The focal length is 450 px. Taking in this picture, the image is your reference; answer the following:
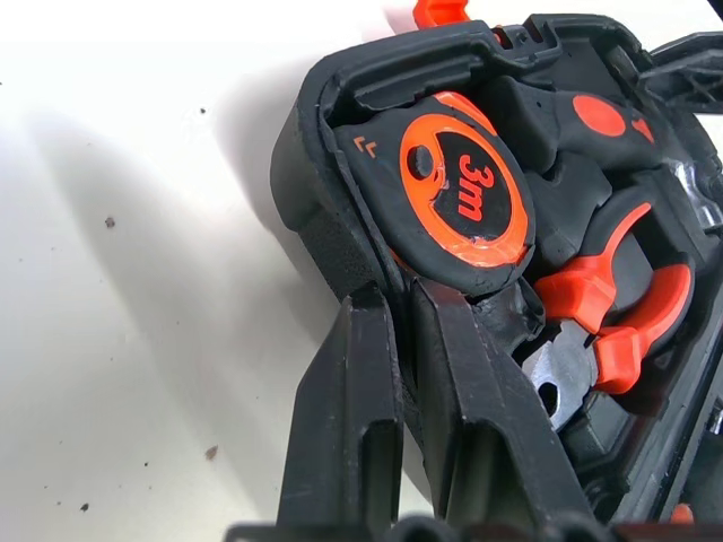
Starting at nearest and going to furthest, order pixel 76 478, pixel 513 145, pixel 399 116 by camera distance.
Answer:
pixel 76 478
pixel 399 116
pixel 513 145

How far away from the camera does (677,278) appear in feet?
0.529

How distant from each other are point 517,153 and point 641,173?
0.201ft

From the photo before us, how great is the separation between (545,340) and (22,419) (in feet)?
0.419

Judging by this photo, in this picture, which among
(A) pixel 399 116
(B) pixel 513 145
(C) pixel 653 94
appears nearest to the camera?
(A) pixel 399 116

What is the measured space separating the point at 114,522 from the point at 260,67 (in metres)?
0.130

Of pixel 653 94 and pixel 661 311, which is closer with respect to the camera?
pixel 661 311

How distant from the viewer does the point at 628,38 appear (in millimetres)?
195

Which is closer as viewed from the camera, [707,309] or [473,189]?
[473,189]

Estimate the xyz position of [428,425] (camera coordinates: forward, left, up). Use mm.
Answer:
(73, -11, -25)

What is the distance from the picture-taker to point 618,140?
0.532 feet

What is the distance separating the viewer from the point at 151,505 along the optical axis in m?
0.098

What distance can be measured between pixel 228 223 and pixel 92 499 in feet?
0.235

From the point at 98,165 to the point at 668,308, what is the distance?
7.14 inches

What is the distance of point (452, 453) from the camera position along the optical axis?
6.3cm

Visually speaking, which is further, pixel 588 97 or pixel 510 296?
pixel 588 97

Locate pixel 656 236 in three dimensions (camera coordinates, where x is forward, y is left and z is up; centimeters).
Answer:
(16.8, -11.3, 1.4)

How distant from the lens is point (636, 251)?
0.165 meters

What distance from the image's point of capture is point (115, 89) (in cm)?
12.0

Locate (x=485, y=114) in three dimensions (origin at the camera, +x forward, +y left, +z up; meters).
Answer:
(0.153, -0.043, 0.055)

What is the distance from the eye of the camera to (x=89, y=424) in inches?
3.83

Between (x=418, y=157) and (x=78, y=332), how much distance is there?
90 millimetres

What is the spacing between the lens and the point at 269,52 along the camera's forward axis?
0.476ft
